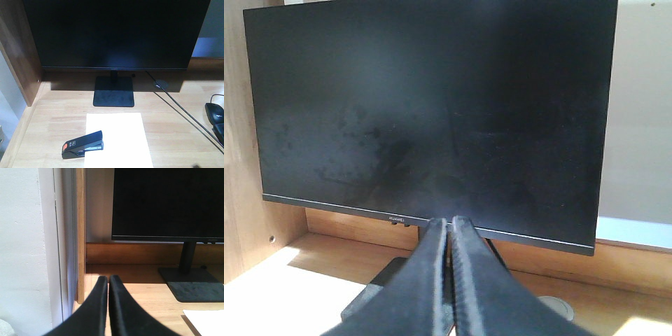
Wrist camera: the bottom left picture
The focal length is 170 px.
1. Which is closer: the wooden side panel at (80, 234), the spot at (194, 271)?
wooden side panel at (80, 234)
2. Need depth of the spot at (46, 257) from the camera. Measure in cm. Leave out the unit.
38
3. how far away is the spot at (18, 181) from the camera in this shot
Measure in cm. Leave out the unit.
32
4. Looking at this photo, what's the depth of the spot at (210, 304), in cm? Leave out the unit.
46
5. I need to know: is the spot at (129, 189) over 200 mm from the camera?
yep
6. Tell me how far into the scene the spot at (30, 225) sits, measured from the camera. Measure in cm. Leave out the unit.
35
